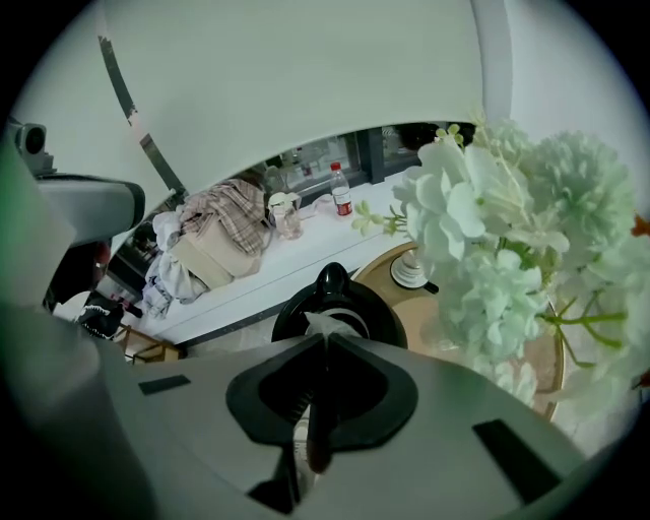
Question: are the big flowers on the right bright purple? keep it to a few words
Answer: No, they're whitish

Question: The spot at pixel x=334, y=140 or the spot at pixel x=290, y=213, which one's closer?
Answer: The spot at pixel x=290, y=213

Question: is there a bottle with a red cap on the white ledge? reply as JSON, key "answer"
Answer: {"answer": "yes"}

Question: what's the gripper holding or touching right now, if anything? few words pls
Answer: Can't tell for sure, maybe something thin and pale

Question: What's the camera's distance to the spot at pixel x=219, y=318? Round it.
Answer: About 64 centimeters

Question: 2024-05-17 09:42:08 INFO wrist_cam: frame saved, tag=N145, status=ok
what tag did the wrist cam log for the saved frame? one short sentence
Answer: The saved frame's tag is N145.

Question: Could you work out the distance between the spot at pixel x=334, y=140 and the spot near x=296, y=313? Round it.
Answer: About 98 centimeters

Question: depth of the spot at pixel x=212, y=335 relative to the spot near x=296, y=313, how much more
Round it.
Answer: About 57 centimeters

